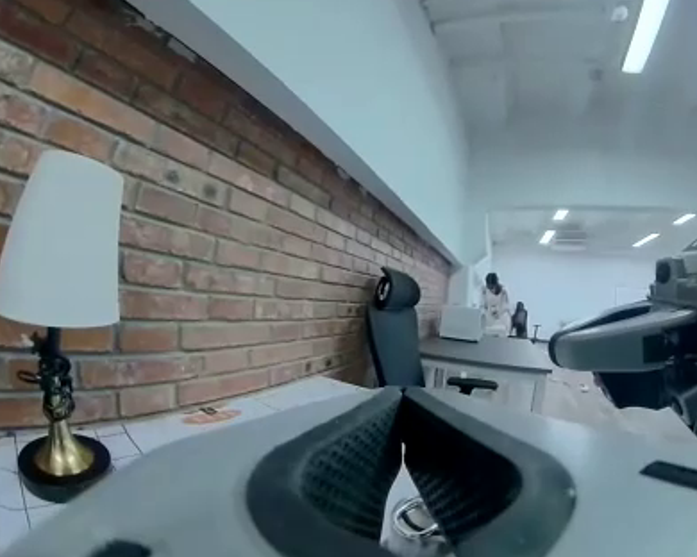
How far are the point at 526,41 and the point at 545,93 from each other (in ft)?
2.449

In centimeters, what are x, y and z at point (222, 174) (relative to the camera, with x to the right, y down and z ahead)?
(-28.1, -22.2, 55.2)

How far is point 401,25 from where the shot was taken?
0.958 m

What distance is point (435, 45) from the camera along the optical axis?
1464 mm

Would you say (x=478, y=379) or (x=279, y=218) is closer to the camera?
(x=279, y=218)

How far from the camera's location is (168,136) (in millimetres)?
437

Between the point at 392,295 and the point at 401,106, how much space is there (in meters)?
0.822

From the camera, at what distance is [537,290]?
13.277 ft

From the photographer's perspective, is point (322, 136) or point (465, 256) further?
point (465, 256)

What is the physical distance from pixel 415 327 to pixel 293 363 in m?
0.716

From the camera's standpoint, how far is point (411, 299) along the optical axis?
47.03 inches

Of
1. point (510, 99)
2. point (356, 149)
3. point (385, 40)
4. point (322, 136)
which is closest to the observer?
point (322, 136)

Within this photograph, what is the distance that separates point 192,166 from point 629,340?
2.190ft

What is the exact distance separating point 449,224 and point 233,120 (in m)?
1.779

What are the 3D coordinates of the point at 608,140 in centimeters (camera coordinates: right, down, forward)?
(275.3, -148.9, 184.4)

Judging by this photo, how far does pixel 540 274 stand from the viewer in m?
4.008

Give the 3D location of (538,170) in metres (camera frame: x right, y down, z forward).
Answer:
(2.076, -1.197, 2.360)

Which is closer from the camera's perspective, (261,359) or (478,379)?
(261,359)

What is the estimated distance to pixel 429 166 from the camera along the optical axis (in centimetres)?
143.0

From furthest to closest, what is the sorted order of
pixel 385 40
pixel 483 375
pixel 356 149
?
pixel 483 375
pixel 385 40
pixel 356 149

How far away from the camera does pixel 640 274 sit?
9.653 feet

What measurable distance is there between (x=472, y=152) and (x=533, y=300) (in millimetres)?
2944

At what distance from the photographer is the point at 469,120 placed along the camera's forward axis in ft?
8.700
